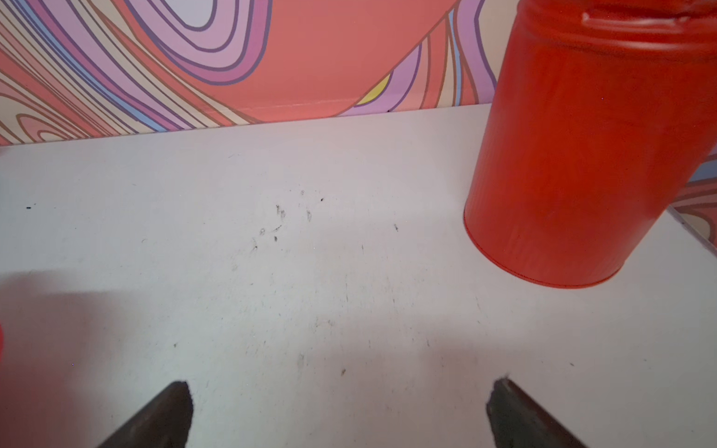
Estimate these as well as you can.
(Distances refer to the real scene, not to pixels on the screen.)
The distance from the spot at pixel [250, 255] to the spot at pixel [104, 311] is 10.5 cm.
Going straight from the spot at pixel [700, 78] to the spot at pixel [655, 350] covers 13.3 cm.
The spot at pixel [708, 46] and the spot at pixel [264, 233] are 24.9 cm apart.
